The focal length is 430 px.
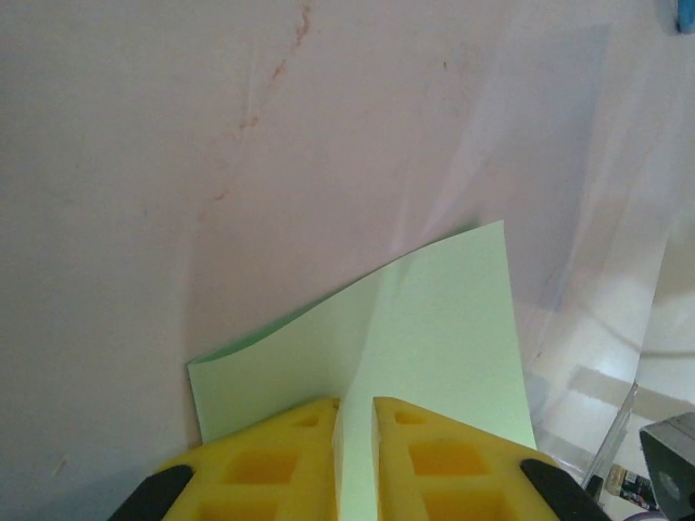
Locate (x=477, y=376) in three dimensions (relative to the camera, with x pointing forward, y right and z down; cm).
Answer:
(14.9, 4.5, 4.1)

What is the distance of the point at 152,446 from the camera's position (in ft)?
0.213

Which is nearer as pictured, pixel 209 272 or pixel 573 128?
pixel 209 272

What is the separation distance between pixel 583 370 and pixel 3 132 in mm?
338

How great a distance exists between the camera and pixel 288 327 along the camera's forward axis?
80 mm

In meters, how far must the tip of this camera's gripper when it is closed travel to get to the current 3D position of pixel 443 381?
0.048

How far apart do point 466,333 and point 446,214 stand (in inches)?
1.71

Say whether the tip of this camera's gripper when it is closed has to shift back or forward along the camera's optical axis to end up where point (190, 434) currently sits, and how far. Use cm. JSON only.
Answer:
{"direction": "back", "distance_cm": 2.4}

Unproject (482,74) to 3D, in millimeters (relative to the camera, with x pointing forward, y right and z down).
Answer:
(112, 36, -49)

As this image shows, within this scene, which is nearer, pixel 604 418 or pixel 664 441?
pixel 664 441

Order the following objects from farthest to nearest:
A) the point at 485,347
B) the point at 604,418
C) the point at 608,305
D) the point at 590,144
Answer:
the point at 604,418
the point at 608,305
the point at 590,144
the point at 485,347

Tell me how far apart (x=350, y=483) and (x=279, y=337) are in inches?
2.06

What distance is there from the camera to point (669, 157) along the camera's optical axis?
0.373 m

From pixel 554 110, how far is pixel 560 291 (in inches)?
3.77

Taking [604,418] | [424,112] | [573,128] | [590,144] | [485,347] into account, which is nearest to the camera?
[424,112]

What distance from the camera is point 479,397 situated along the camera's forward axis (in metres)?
0.154

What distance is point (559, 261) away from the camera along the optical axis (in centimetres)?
19.9

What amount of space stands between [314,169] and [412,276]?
4.3 centimetres

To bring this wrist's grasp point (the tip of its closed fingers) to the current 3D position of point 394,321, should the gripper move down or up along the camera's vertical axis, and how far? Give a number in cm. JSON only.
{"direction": "up", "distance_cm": 2.0}

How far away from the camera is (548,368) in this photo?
0.748 ft

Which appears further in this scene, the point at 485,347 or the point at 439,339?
the point at 485,347

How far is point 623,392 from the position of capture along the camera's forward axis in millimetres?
511

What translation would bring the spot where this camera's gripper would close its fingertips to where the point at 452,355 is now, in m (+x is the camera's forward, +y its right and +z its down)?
(0.039, 0.031, -0.005)

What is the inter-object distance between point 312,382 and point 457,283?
57 millimetres

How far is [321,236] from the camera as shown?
0.082 metres

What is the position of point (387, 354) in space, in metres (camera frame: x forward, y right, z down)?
(0.107, 0.010, 0.024)

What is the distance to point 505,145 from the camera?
131 mm
